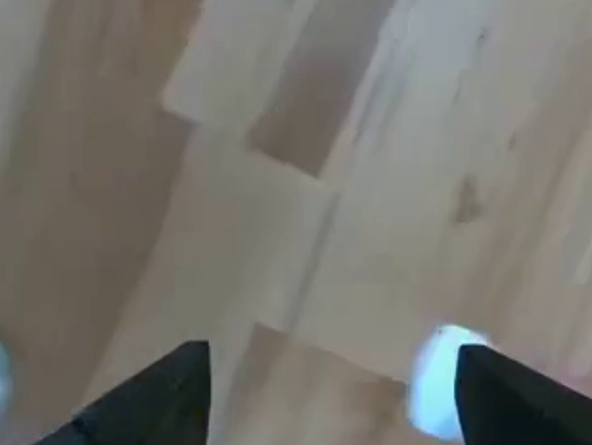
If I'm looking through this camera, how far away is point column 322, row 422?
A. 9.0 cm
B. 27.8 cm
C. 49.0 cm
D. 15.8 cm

D.

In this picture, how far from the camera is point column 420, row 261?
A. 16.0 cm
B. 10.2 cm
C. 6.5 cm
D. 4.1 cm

A.

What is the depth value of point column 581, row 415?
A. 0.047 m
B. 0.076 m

B.

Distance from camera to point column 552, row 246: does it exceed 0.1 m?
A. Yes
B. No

A.

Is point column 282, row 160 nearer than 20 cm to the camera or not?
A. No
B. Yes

B.

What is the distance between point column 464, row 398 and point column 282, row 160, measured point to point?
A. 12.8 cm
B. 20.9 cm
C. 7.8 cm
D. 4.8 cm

C.

